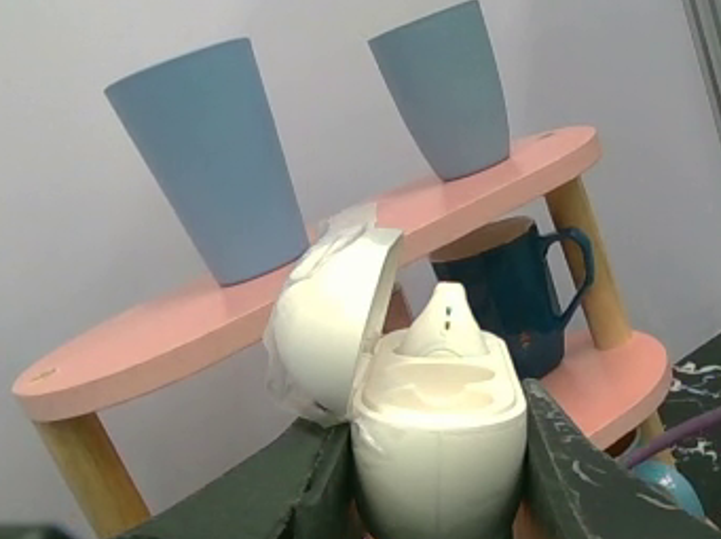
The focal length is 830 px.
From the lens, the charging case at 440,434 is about 10.4 centimeters away.
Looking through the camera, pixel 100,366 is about 42.3 centimeters away.
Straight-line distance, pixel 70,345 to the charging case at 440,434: 45.7 centimeters.
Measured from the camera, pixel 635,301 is 94.5 centimeters away.
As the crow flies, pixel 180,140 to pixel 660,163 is 66.3 centimeters.
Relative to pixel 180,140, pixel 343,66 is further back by 31.3 centimeters.
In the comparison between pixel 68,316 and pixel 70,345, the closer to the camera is pixel 70,345.
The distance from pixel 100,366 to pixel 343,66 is 43.6 centimeters.
